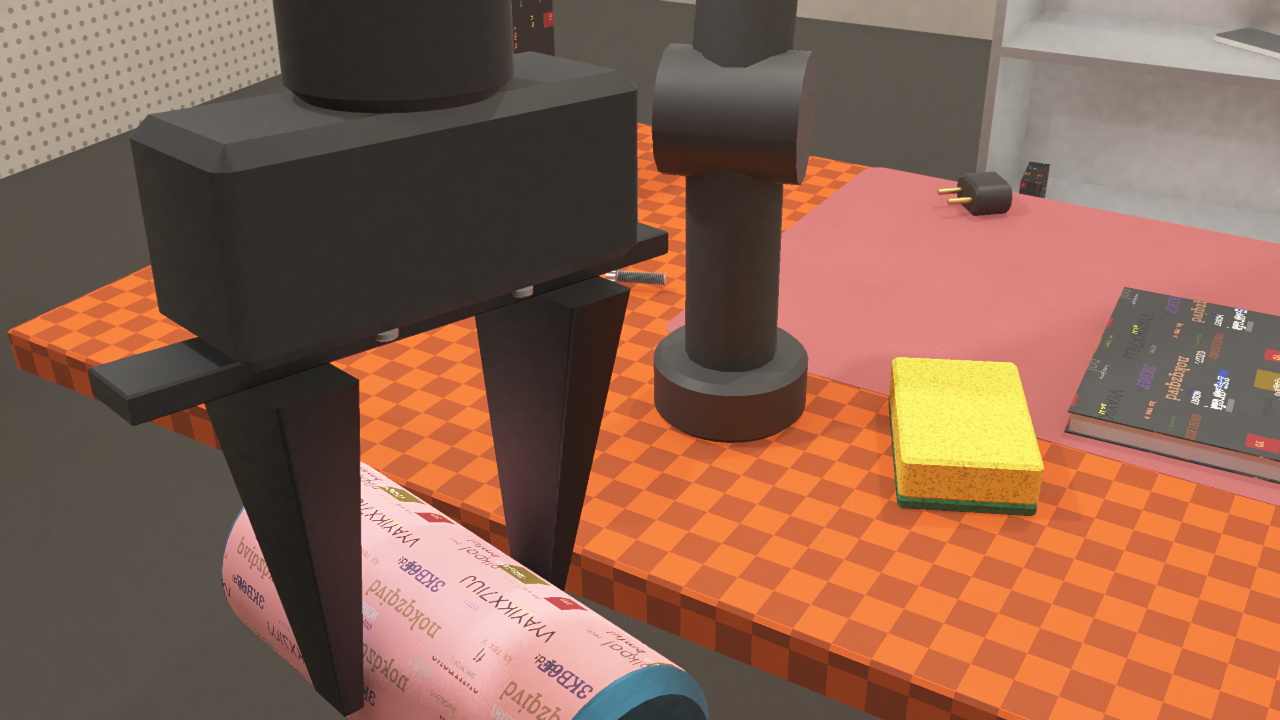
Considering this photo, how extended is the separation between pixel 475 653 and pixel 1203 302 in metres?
0.63

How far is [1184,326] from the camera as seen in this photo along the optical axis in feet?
2.40

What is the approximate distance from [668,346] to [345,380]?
44.3cm

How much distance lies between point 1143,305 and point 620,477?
0.35 m

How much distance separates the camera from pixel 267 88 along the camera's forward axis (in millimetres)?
3370

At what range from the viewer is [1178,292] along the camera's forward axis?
0.80 m

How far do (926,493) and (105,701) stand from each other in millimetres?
1132

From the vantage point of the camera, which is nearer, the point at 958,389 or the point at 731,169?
the point at 731,169

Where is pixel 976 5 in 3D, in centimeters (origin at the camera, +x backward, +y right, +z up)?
(-365.0, 98.1, 103.3)

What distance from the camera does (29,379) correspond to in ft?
6.65

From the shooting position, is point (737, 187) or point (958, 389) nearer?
point (737, 187)

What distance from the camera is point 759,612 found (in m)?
0.54

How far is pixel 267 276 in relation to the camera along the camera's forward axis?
0.22 metres

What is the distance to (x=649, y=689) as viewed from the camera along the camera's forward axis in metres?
0.25

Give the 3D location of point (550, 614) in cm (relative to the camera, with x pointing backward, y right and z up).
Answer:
(-27.2, -1.9, -5.5)

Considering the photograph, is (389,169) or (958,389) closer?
(389,169)

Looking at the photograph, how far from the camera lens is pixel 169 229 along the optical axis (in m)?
0.23
